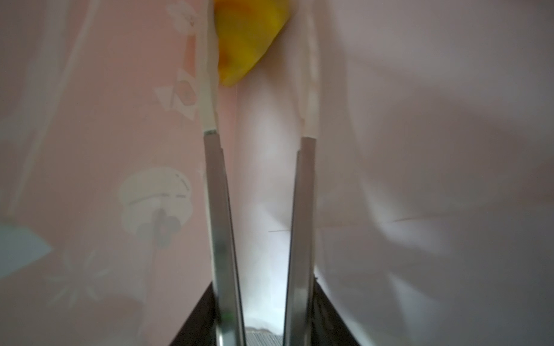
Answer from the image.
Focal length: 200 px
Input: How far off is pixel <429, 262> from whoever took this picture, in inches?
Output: about 4.3 inches
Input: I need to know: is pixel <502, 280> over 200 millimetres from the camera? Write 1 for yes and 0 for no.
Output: 0
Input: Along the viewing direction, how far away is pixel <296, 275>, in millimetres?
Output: about 85 millimetres
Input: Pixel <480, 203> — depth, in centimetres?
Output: about 9.9 centimetres
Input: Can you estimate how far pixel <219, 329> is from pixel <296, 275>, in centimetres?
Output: about 3.4 centimetres
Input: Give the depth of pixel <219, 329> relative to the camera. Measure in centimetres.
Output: about 6.9 centimetres
